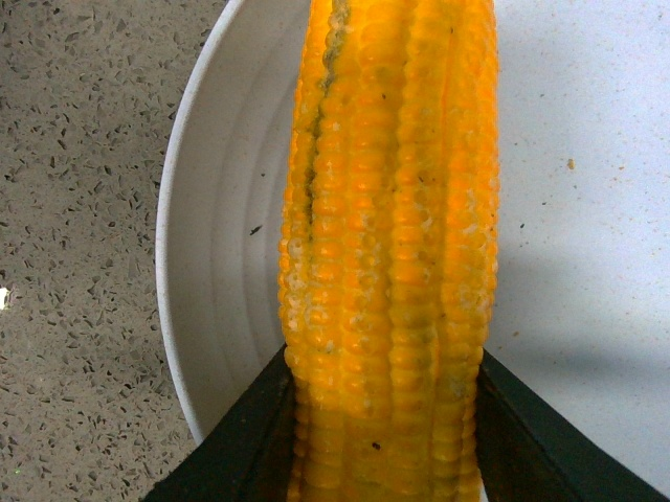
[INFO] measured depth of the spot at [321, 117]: 8.0 cm
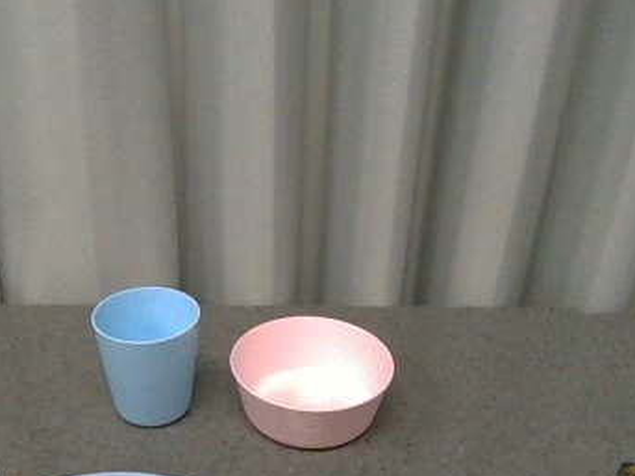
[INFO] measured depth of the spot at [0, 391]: 55.2 cm
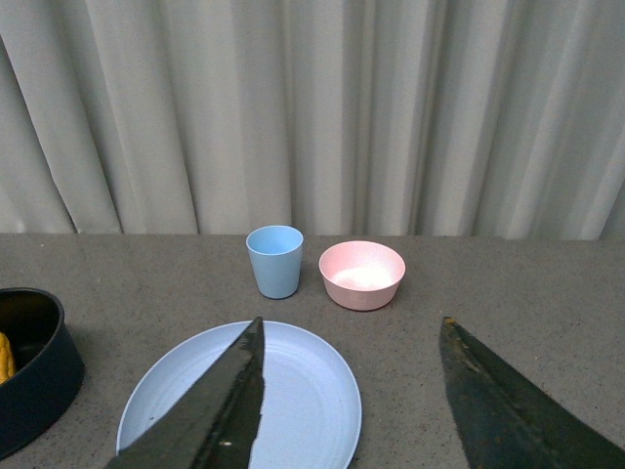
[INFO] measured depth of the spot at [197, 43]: 55.4 cm
